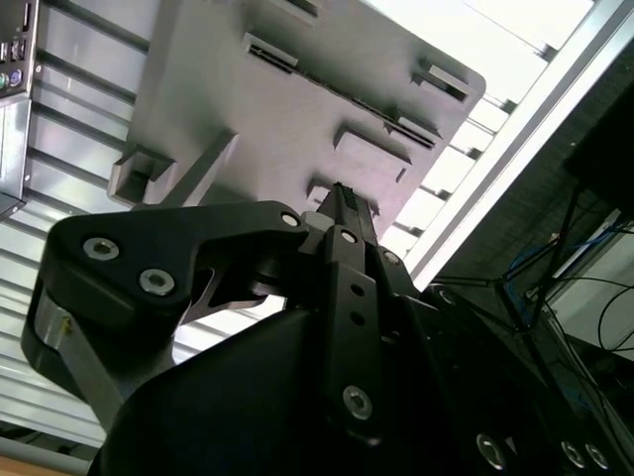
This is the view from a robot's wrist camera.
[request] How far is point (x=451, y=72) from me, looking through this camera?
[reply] 10.3 inches.
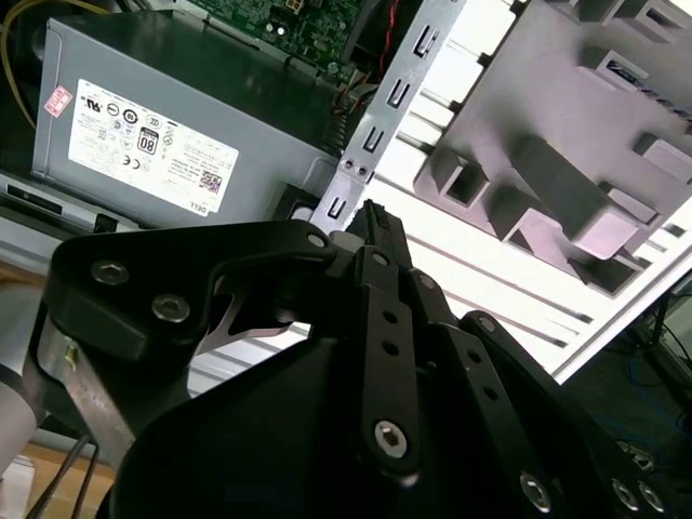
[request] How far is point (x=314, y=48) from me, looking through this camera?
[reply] 12.2 inches.
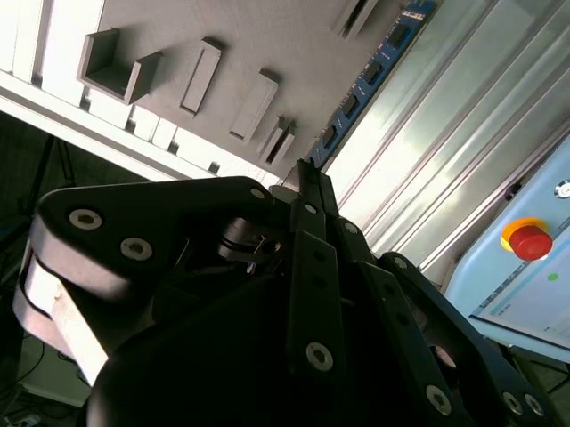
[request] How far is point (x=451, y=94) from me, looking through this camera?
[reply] 10.9 inches.
